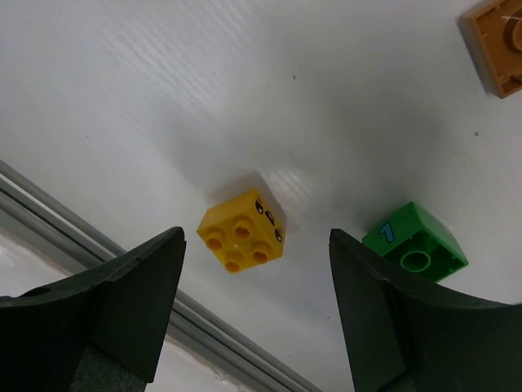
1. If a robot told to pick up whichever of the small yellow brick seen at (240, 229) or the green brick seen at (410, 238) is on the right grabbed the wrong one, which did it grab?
the small yellow brick
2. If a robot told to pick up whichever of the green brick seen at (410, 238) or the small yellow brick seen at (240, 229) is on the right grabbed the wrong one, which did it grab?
the small yellow brick
